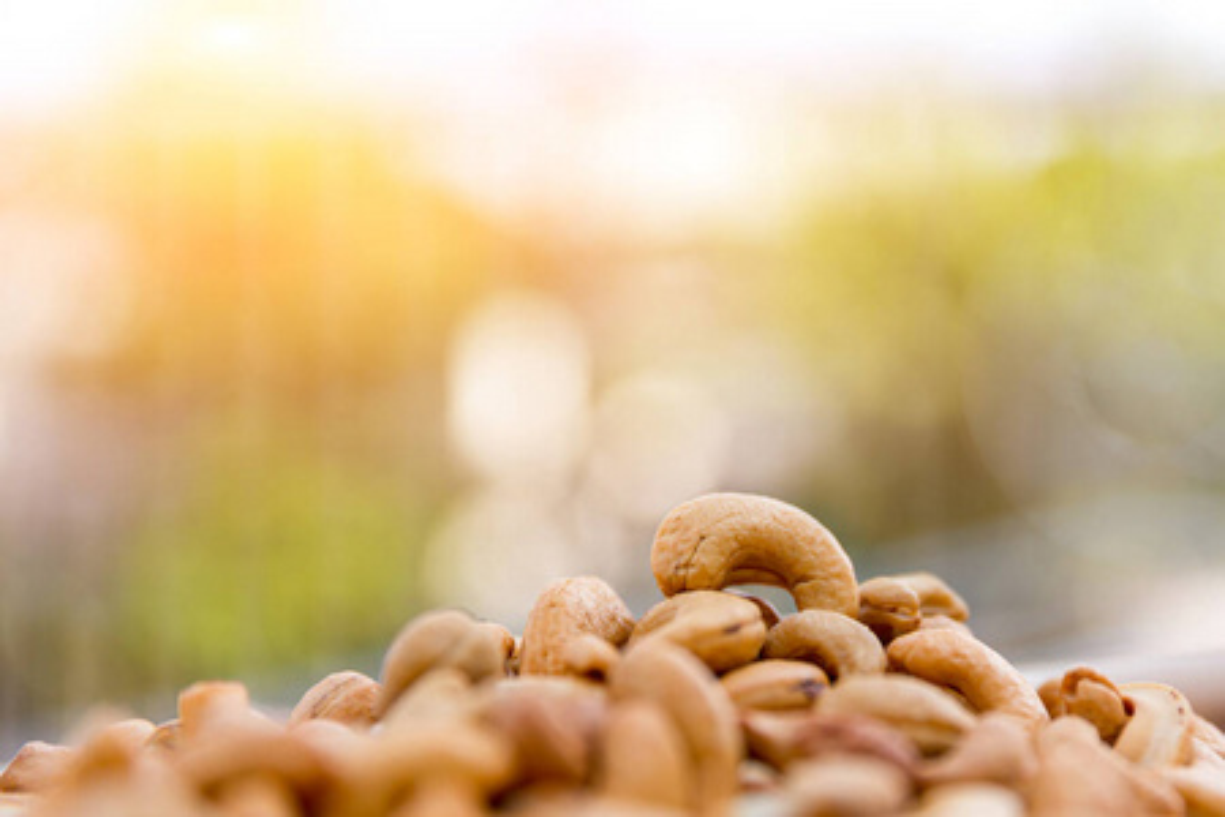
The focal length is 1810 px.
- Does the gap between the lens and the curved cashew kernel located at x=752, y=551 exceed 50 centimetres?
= No.
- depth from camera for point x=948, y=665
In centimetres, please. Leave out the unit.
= 22.3
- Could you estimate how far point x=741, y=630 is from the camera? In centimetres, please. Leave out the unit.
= 21.3
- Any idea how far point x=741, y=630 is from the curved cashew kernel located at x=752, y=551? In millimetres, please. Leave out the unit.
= 24
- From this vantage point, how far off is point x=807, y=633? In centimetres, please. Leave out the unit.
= 22.2
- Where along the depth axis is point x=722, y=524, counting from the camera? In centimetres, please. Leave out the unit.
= 23.4
